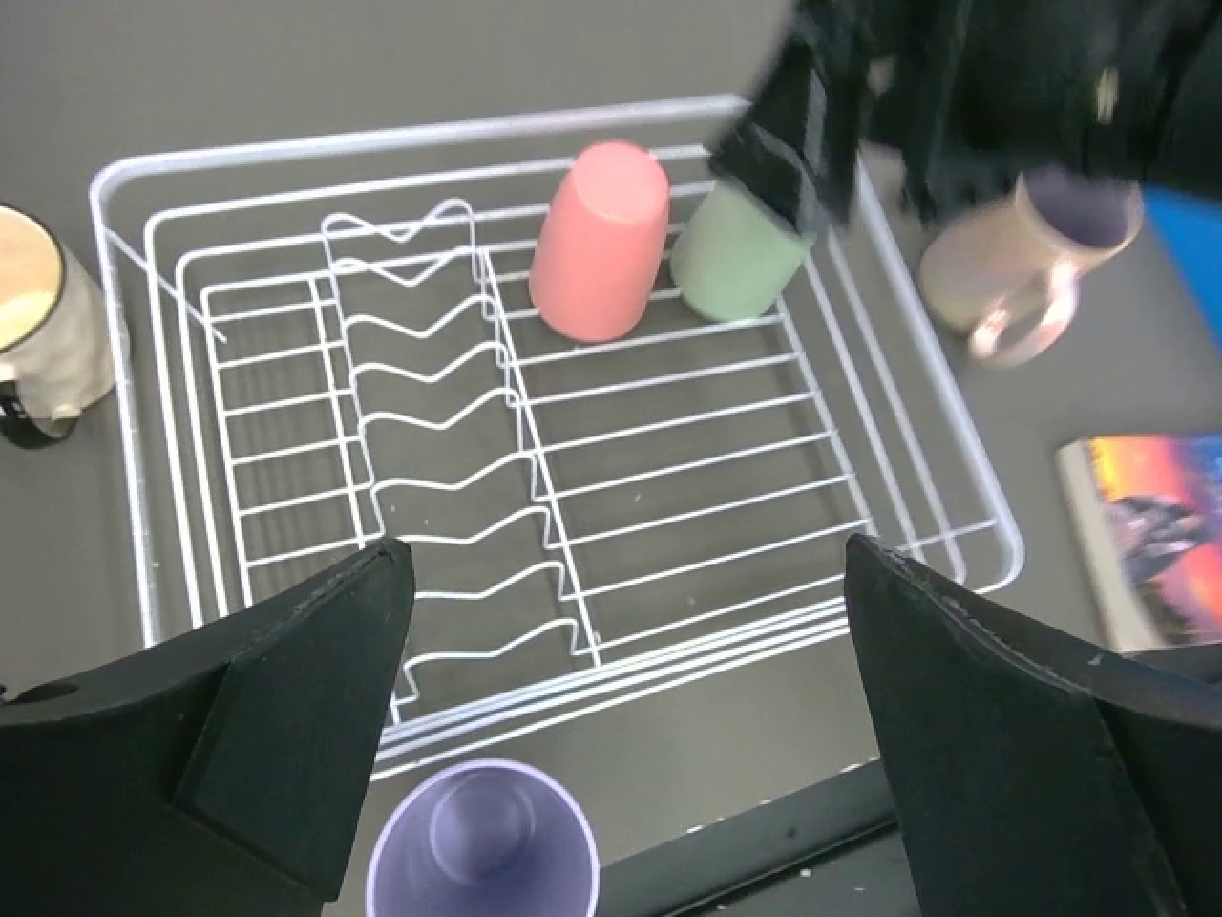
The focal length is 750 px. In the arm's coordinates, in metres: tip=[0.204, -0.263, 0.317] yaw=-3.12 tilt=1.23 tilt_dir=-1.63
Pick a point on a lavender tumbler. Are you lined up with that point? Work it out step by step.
Lavender tumbler: at (489, 839)
Where the gripper would land if lowered vertically: (521, 669)
Gap right in the picture: about -0.012 m
Gap up in the picture: about -0.089 m
Picture right, in the arm's axes = (cos(yaw), sin(yaw)) = (cos(-3.12), sin(-3.12)) = (-1.000, -0.022)
Picture up, in the arm's axes = (-sin(yaw), cos(yaw)) = (0.022, -1.000)
Move = gap right * picture right + gap up * picture up = -0.012 * (-1.000, -0.022) + (-0.089) * (0.022, -1.000) = (0.010, 0.089) m
Target = tip + move = (0.204, -0.263) + (0.010, 0.089) = (0.214, -0.174) m
Length of the move = sqrt(0.010^2 + 0.089^2) = 0.090 m
Lined up (within 0.02 m)? 0.090 >= 0.02, so no
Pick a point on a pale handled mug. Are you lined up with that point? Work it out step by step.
Pale handled mug: at (1007, 266)
Where the gripper would land if lowered vertically: (521, 669)
Gap right in the picture: about 0.294 m
Gap up in the picture: about 0.249 m
Picture right, in the arm's axes = (cos(yaw), sin(yaw)) = (cos(-3.12), sin(-3.12)) = (-1.000, -0.022)
Picture up, in the arm's axes = (-sin(yaw), cos(yaw)) = (0.022, -1.000)
Move = gap right * picture right + gap up * picture up = 0.294 * (-1.000, -0.022) + 0.249 * (0.022, -1.000) = (-0.289, -0.255) m
Target = tip + move = (0.204, -0.263) + (-0.289, -0.255) = (-0.085, -0.518) m
Length of the move = sqrt((-0.289)^2 + (-0.255)^2) = 0.385 m
Lined up (within 0.02 m)? 0.385 >= 0.02, so no
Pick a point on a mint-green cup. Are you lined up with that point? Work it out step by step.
Mint-green cup: at (736, 258)
Where the gripper would land if lowered vertically: (521, 669)
Gap right in the picture: about 0.111 m
Gap up in the picture: about 0.234 m
Picture right, in the arm's axes = (cos(yaw), sin(yaw)) = (cos(-3.12), sin(-3.12)) = (-1.000, -0.022)
Picture up, in the arm's axes = (-sin(yaw), cos(yaw)) = (0.022, -1.000)
Move = gap right * picture right + gap up * picture up = 0.111 * (-1.000, -0.022) + 0.234 * (0.022, -1.000) = (-0.106, -0.236) m
Target = tip + move = (0.204, -0.263) + (-0.106, -0.236) = (0.098, -0.499) m
Length of the move = sqrt((-0.106)^2 + (-0.236)^2) = 0.259 m
Lined up (within 0.02 m)? 0.259 >= 0.02, so no
